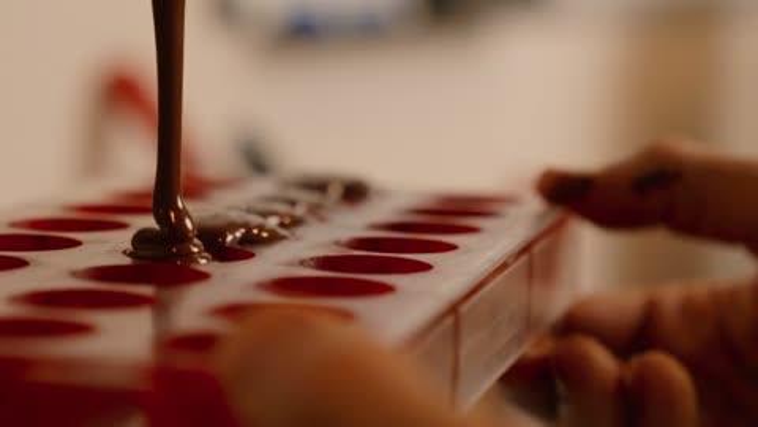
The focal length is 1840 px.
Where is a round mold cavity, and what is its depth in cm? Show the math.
Location: (278, 306)
Edges: (210, 310), (354, 315)
Size in pixels = √((354 − 210)² + (315 − 310)²) = 144 px
Actual size ≈ 2.9 cm
Depth = focal length × actual size ÷ size in pixels = 1840 × 2.9 ÷ 144 = 37.1 cm
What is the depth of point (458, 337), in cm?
37.3
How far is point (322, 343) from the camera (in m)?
0.33
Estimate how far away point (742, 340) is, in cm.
53.1
